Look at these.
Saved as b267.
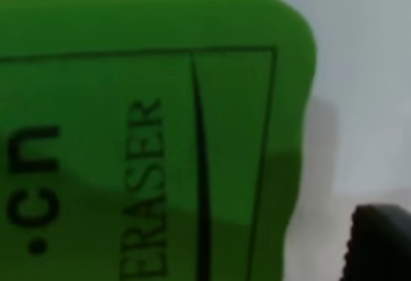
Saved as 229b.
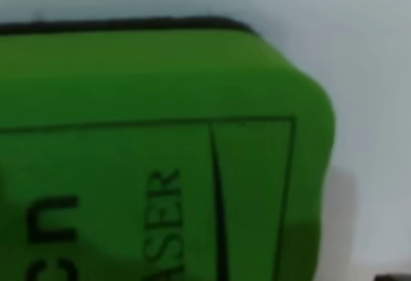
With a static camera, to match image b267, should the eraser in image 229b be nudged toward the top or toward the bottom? Toward the top.
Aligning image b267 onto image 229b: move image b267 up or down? Down.
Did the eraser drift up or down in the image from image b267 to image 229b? Down.
